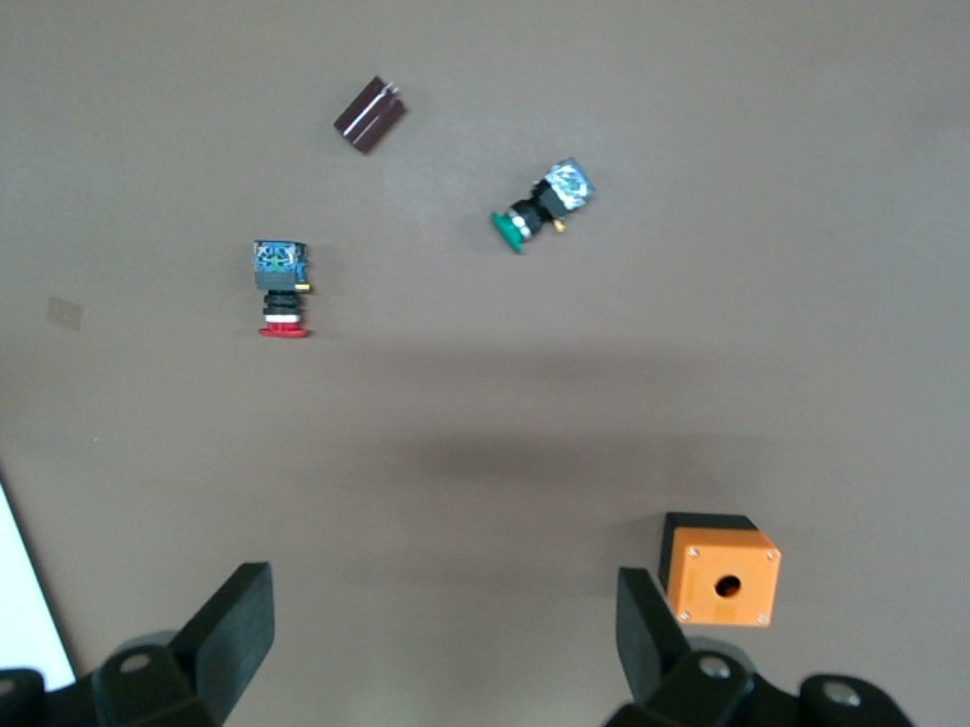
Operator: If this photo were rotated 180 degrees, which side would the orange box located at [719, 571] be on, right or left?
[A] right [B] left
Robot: B
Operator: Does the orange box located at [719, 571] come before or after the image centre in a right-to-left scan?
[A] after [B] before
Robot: B
